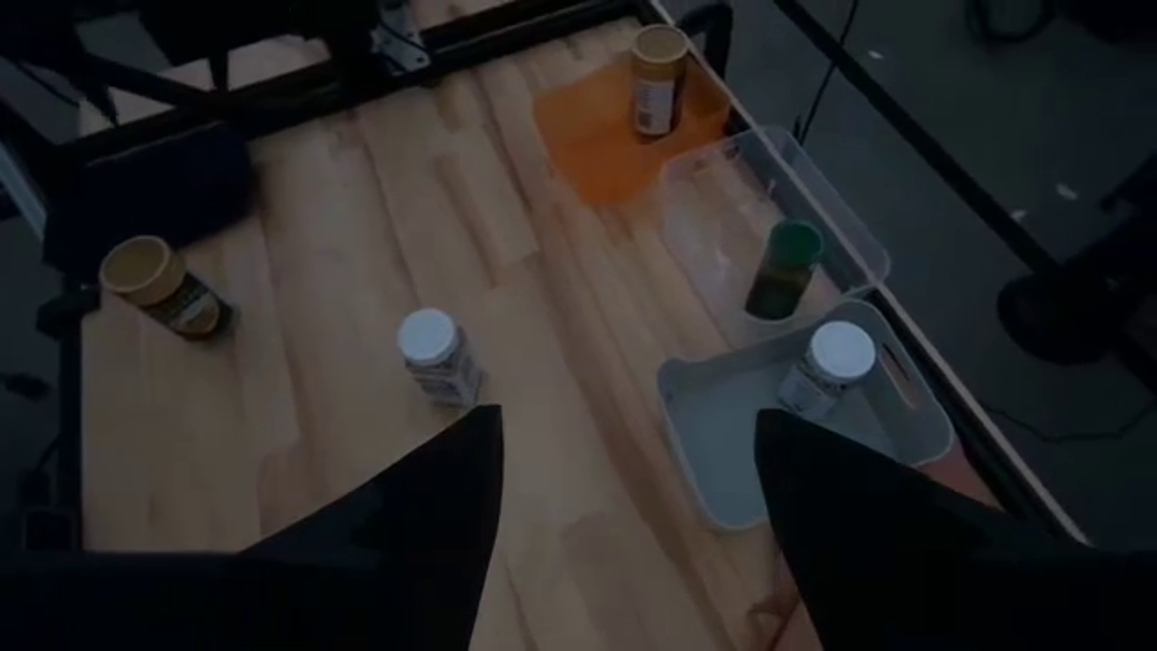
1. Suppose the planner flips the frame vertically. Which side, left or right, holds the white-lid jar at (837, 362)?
right
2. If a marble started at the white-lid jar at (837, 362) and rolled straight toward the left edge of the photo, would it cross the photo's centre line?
yes
